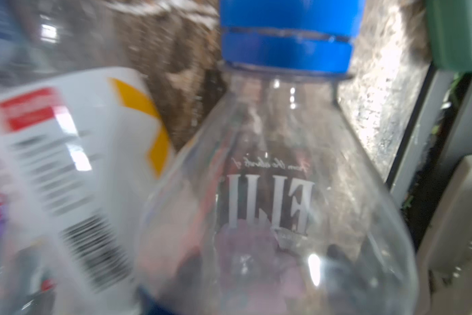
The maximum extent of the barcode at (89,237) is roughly 2.6 centimetres.
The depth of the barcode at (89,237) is 8.6 centimetres.
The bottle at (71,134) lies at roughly 8.3 centimetres from the camera.
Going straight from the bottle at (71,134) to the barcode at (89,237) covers 3.7 centimetres.
